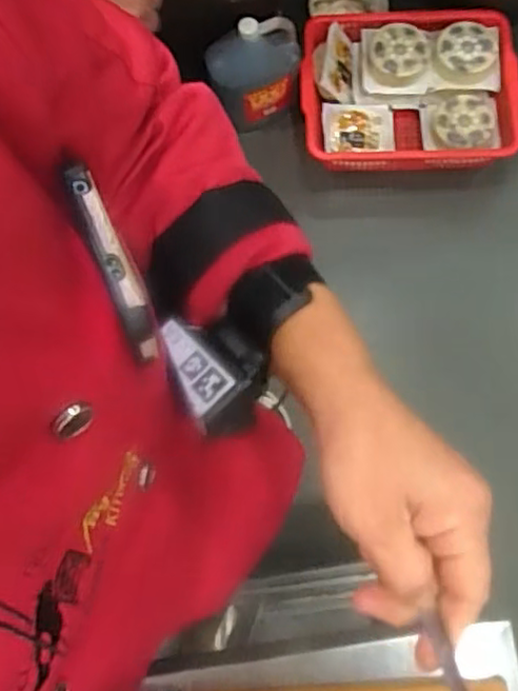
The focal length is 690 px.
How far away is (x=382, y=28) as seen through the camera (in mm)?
1467

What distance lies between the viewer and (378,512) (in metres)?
0.31

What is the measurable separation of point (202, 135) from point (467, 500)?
9.84 inches

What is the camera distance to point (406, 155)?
4.644 feet

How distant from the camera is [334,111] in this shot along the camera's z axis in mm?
1527

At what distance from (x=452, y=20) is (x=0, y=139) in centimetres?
149.1

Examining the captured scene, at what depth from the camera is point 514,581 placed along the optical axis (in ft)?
5.76

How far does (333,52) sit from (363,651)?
1275 millimetres

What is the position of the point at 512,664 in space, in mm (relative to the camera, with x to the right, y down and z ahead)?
(215, 265, 600)

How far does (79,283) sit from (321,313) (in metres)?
0.12

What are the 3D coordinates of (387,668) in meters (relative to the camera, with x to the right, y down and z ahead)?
(0.112, 0.272, 0.613)

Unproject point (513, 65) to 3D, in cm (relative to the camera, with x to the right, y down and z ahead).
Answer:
(54.9, -60.5, 141.7)

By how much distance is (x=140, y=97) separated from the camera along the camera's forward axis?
1.132 feet

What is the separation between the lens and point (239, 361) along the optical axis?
1.172ft

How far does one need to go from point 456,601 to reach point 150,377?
0.17m

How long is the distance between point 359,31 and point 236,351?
1.36 m

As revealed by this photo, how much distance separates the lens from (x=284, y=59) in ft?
4.55

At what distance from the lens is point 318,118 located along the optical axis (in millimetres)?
1453
